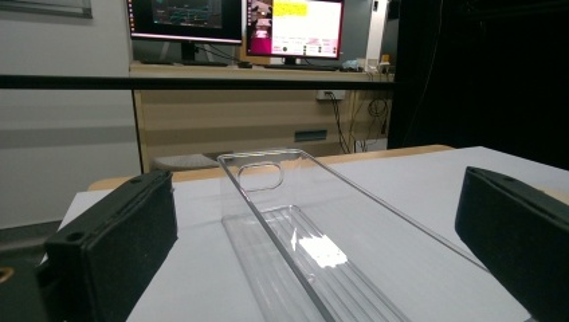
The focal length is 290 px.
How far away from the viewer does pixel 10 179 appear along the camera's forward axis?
1156mm

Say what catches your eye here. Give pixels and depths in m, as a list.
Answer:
- tray [316,235]: 0.301 m

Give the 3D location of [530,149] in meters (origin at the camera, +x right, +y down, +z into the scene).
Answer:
(1.041, -0.048, 1.223)

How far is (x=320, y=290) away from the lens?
0.756 feet

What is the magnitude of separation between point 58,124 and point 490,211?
4.840ft

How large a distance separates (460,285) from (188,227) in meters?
0.254

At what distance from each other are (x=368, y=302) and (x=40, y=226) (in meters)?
1.534

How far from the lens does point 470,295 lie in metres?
0.164

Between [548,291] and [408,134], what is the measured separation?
1.616 meters

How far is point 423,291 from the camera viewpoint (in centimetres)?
20.0

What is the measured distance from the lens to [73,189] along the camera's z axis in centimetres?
126.3

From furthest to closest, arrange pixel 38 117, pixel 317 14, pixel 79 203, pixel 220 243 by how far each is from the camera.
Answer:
pixel 317 14 → pixel 38 117 → pixel 79 203 → pixel 220 243

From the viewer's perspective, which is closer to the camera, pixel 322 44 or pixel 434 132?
pixel 434 132

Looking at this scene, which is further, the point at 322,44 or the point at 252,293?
the point at 322,44

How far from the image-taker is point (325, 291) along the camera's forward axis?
0.755ft

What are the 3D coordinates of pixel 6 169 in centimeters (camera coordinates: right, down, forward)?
(-110.1, 3.5, 114.0)

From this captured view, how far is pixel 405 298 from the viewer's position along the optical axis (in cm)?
21.8

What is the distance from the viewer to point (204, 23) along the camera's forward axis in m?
1.643
